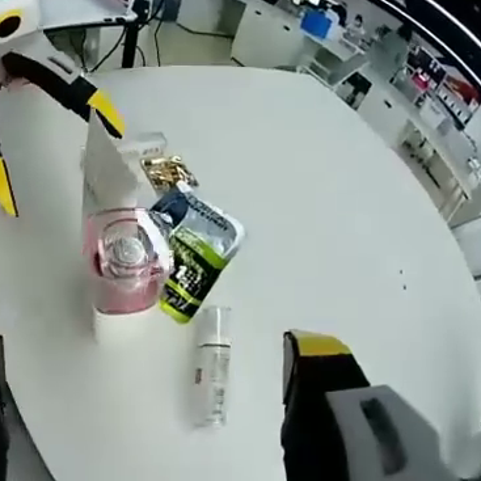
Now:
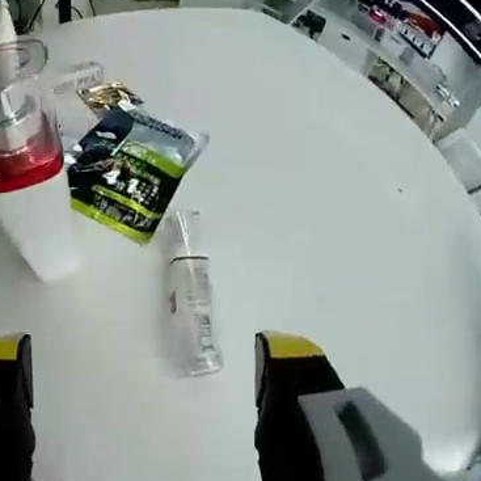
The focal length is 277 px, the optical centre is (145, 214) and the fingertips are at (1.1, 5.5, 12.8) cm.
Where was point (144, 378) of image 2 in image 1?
[167, 426]
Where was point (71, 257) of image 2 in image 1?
[124, 326]
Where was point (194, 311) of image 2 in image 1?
[214, 385]
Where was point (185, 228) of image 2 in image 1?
[218, 321]
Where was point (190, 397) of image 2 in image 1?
[198, 444]
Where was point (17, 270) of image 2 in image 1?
[78, 331]
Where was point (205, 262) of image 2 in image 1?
[228, 350]
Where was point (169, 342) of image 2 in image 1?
[190, 404]
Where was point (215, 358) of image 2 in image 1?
[221, 419]
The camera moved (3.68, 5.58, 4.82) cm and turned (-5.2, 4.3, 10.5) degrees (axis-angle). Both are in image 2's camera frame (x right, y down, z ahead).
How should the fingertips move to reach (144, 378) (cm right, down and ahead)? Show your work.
Same point in image 1: (167, 426)
Lens distortion: too large to triangulate
Depth ≈ 16.9 cm
Right of the camera ≈ 0.0 cm
Down from the camera ≈ 11.5 cm
Offset = (right, down, depth) - fingertips = (0.0, 11.5, 16.9) - (1.1, 5.5, 12.8) = (-1.1, 6.0, 4.1) cm
Between the fingers? no
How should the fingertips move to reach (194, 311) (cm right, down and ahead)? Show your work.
Same point in image 1: (214, 385)
Lens distortion: too large to triangulate
Depth ≈ 17.1 cm
Right of the camera ≈ 3.2 cm
Down from the camera ≈ 6.4 cm
Offset = (right, down, depth) - fingertips = (3.2, 6.4, 17.1) - (1.1, 5.5, 12.8) = (2.1, 0.9, 4.3) cm
Between the fingers? no
